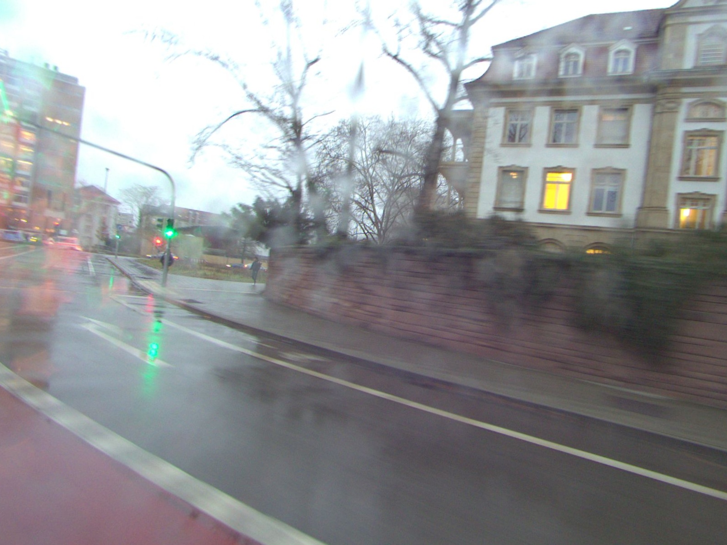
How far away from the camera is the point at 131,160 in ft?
65.7

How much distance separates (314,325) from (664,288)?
861cm

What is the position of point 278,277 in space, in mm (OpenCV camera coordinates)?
(-3705, 229, 19930)

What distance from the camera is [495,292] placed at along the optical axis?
1004cm

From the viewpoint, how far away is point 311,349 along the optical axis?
9980 millimetres

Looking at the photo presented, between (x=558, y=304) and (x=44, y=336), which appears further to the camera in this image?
(x=558, y=304)

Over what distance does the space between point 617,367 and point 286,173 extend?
16.2 metres

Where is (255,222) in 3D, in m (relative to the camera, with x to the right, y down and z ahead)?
(-4.84, -2.17, 20.63)

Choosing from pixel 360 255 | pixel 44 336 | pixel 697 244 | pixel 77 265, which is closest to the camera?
pixel 44 336

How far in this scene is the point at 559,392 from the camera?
7.61m

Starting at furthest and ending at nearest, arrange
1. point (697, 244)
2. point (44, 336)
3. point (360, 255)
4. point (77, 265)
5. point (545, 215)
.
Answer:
point (77, 265) → point (545, 215) → point (360, 255) → point (697, 244) → point (44, 336)

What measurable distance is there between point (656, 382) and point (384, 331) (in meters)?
6.73

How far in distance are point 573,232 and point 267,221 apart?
1949 cm

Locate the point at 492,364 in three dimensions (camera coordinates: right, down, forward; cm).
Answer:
(288, 196, 976)

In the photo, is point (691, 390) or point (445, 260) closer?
point (691, 390)

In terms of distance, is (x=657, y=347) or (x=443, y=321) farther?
(x=443, y=321)

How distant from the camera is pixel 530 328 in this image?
31.9 ft

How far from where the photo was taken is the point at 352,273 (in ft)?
45.9

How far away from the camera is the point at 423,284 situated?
38.5 feet

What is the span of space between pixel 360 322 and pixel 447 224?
3.85 meters

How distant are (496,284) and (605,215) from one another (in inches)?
873

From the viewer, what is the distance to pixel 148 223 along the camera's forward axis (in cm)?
5572

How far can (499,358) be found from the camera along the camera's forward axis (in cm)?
1011
